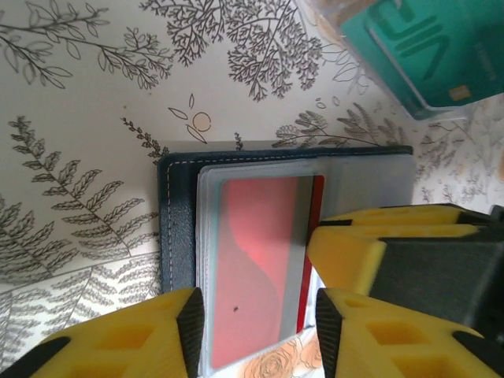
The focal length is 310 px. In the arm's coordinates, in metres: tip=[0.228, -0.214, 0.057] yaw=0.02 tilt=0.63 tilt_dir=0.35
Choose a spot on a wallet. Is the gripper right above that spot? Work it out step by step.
Wallet: pixel (176, 235)
Spot straight below the gripper: (210, 259)
Error right in the image ≈ -0.011 m
Error up in the image ≈ 0.011 m
Image right, in the arm's axes = (cos(yaw), sin(yaw)) = (cos(0.02), sin(0.02)) = (1.000, 0.020)
Image up, in the arm's axes = (-sin(yaw), cos(yaw)) = (-0.020, 1.000)
Move = error right · image right + error up · image up = -0.011 · (1.000, 0.020) + 0.011 · (-0.020, 1.000) = (-0.011, 0.011) m
Goal = tip + move = (0.228, -0.214) + (-0.011, 0.011) = (0.217, -0.203) m
Distance to move = √((-0.011)² + 0.011²) = 0.016 m
Lined up (within 0.02 m)? 0.016 < 0.02, so yes
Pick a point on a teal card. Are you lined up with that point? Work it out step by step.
Teal card: pixel (418, 55)
Spot straight below the gripper: (210, 259)
Error right in the image ≈ 0.105 m
Error up in the image ≈ 0.080 m
Image right, in the arm's axes = (cos(yaw), sin(yaw)) = (cos(0.02), sin(0.02)) = (1.000, 0.020)
Image up, in the arm's axes = (-sin(yaw), cos(yaw)) = (-0.020, 1.000)
Move = error right · image right + error up · image up = 0.105 · (1.000, 0.020) + 0.080 · (-0.020, 1.000) = (0.103, 0.082) m
Goal = tip + move = (0.228, -0.214) + (0.103, 0.082) = (0.331, -0.132) m
Distance to move = √(0.103² + 0.082²) = 0.132 m
Lined up (within 0.02 m)? 0.132 ≥ 0.02, so no
